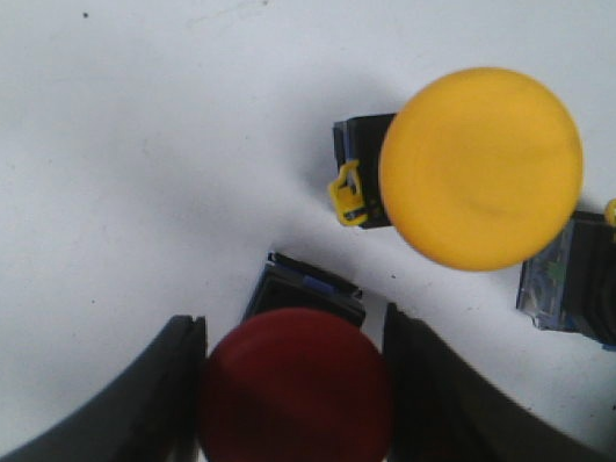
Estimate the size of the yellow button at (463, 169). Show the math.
Actual size ≈ 3.8 cm
Edges: (379, 169), (581, 169)
Size in pixels = 581 - 379 = 202 px
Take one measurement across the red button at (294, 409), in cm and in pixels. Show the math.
Actual size ≈ 3.7 cm
Edges: (200, 409), (392, 409)
Size in pixels = 392 - 200 = 192 px
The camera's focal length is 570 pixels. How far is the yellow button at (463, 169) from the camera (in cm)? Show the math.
Distance = focal length * actual size / size in pixels = 570 * 3.8 / 202 = 10.7 cm
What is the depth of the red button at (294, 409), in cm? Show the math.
Distance = focal length * actual size / size in pixels = 570 * 3.7 / 192 = 11.0 cm
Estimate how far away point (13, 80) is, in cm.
16.8
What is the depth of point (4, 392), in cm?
17.7
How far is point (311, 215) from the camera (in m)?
0.180
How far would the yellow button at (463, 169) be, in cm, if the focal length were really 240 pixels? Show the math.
Distance = focal length * actual size / size in pixels = 240 * 3.8 / 202 = 4.5 cm
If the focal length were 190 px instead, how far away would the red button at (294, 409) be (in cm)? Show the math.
Distance = focal length * actual size / size in pixels = 190 * 3.7 / 192 = 3.7 cm
